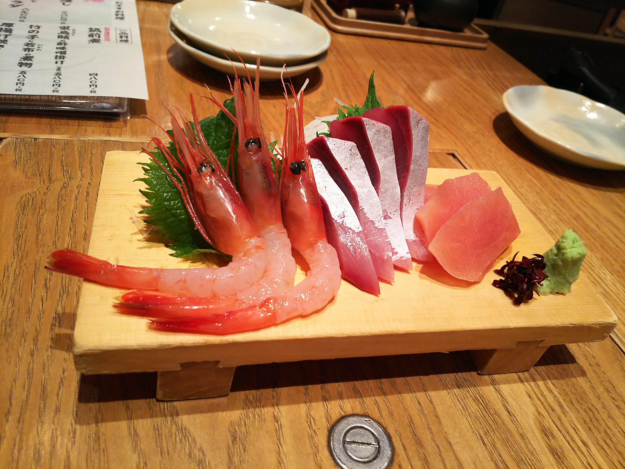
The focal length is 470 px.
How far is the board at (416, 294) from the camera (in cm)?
25.3
